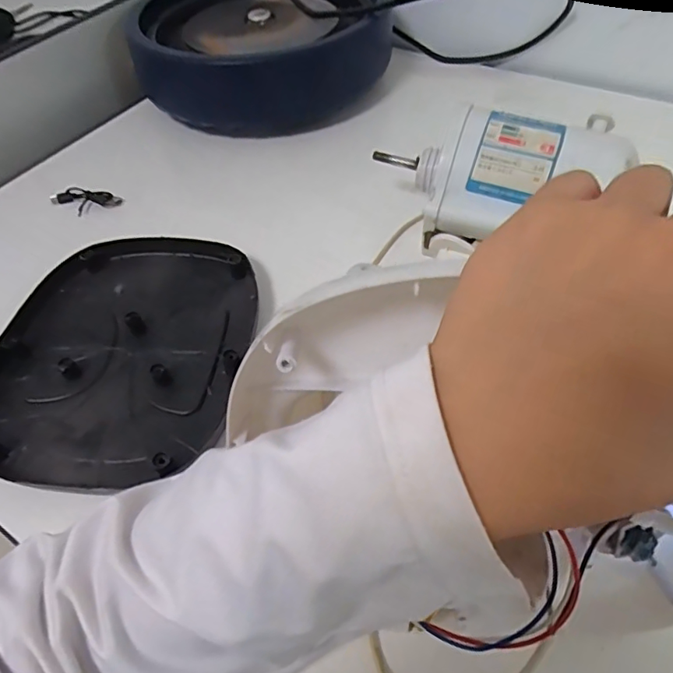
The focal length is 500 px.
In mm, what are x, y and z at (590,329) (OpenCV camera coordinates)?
(61, -2, 125)

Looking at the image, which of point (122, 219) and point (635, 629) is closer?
point (635, 629)

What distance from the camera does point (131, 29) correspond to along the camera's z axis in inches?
20.86

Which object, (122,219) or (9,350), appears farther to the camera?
(122,219)

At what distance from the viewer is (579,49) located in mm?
584

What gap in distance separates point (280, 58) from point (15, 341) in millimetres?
352

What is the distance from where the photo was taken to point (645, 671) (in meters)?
0.239

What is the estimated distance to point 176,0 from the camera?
0.629 m

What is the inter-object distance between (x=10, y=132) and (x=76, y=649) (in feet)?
1.948

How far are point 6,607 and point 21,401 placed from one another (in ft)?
0.678

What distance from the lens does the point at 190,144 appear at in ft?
1.932

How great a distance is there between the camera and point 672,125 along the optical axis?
0.488 m

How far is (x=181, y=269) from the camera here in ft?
1.376

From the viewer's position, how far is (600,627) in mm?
252

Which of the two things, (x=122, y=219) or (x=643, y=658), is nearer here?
(x=643, y=658)

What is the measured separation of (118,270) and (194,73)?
229mm

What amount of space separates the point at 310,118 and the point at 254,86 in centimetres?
6.7

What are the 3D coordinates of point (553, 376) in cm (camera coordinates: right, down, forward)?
(5.3, 1.0, 12.5)

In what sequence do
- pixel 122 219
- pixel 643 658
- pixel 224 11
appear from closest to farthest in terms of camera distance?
pixel 643 658 → pixel 122 219 → pixel 224 11

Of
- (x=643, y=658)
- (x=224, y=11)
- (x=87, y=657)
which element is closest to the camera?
(x=87, y=657)

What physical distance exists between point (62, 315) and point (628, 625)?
1.376 feet

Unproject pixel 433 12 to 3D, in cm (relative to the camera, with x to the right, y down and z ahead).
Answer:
(11.7, -39.5, 63.0)

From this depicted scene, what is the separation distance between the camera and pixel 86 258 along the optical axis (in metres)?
0.419
